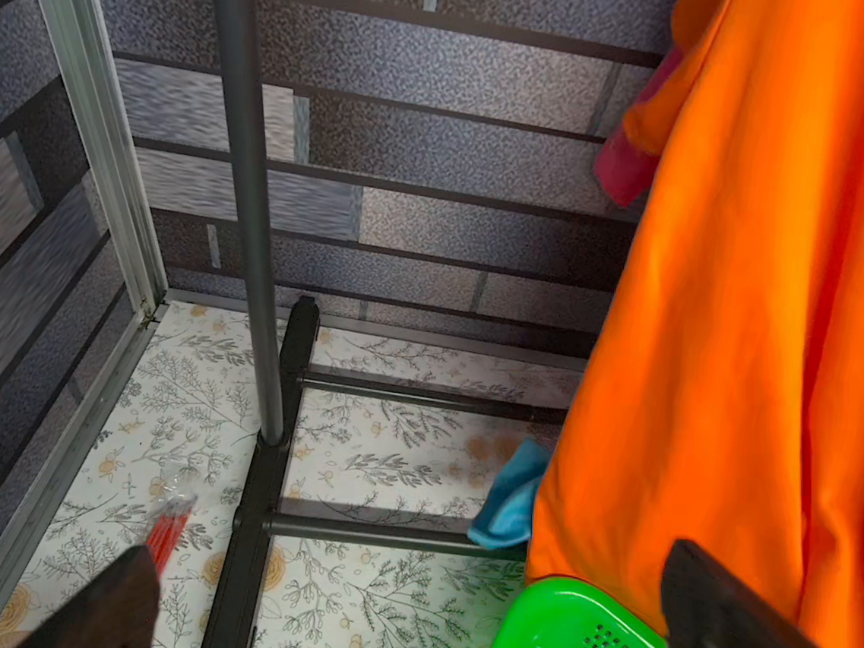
Input: Distance from the jaw tips to the orange shirt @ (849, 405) along the approach axis (mm)?
Output: 153 mm
Input: Where is the orange shirt left-right relative to the gripper fingers, and how far (mm)?
Output: Right by 239 mm
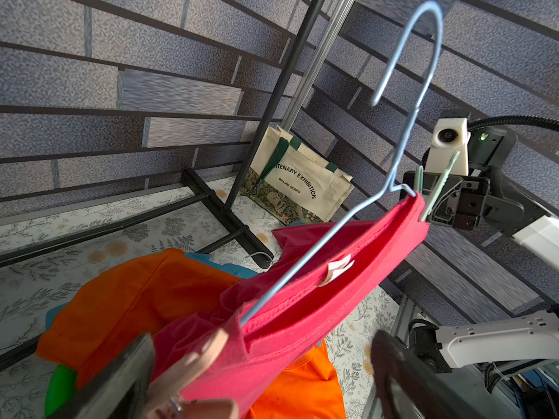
Input: Distance from the jaw tips to the pink t-shirt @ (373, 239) along the approach axis (mm)?
Output: 113 mm
Input: Where is the pink t-shirt left-right relative to the gripper fingers, and how far (mm)?
Output: Right by 101 mm
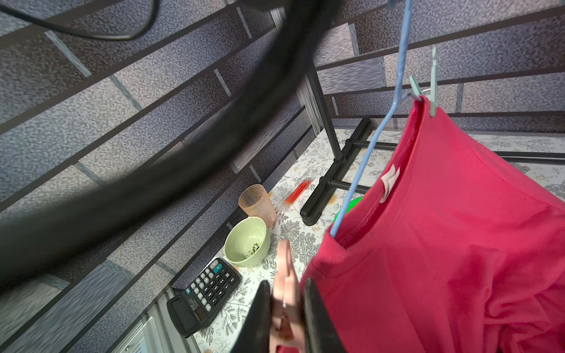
Input: Distance from the jaw tips to the pink t-shirt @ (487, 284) along the approach axis (mm)?
Output: 99 mm
Input: Where is the pink t-shirt left-right relative to the gripper fingers, and how far (mm)?
Output: Right by 243 mm
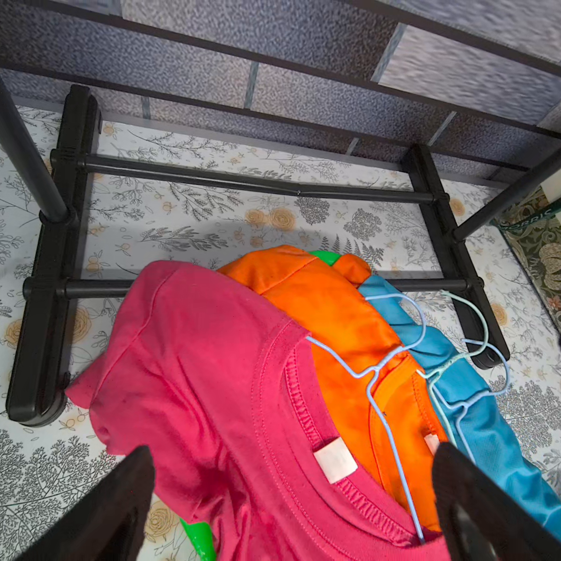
Input: Distance from the jaw tips to the pink t-shirt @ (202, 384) along the approach axis (mm)?
Output: 124 mm
Input: Where is the pink t-shirt left-right relative to the gripper fingers, and how far (mm)?
Output: Left by 69 mm
